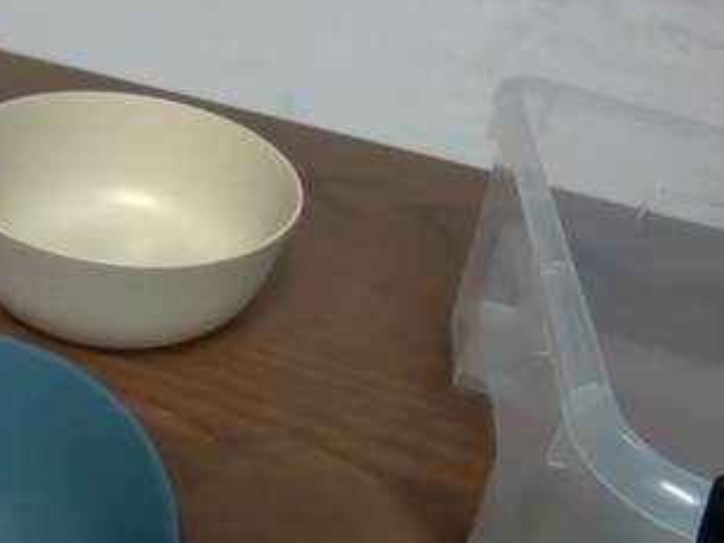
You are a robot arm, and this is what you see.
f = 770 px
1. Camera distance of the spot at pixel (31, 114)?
39.2 centimeters
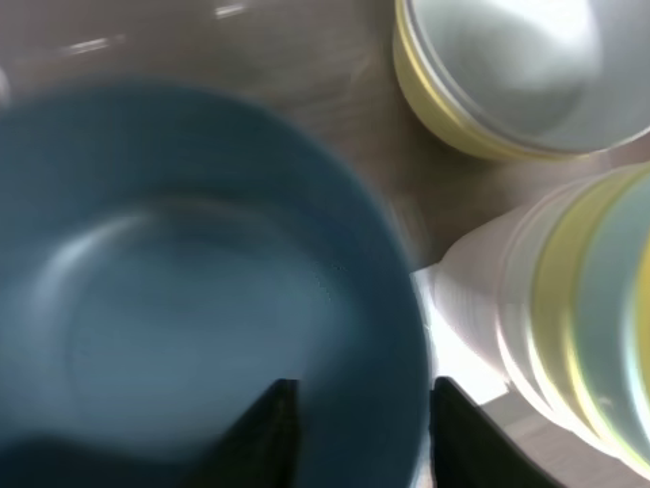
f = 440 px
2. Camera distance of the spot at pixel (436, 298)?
20.5 centimeters
